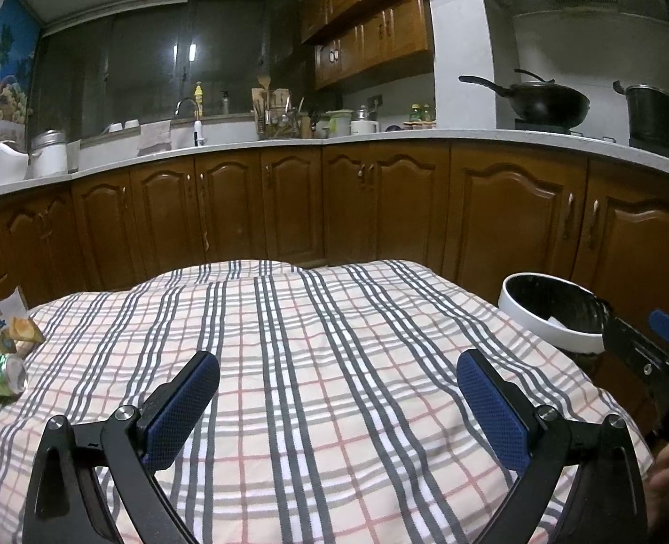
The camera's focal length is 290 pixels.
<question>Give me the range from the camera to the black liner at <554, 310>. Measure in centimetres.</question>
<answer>40.0 cm</answer>
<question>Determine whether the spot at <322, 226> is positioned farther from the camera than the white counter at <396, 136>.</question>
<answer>Yes</answer>
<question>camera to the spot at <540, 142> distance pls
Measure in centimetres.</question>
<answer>52.4 cm</answer>
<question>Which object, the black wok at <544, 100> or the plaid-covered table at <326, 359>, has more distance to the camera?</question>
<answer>The black wok</answer>
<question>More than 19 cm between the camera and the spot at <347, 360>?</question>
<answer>Yes</answer>
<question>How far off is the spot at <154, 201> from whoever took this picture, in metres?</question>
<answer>1.210 m</answer>
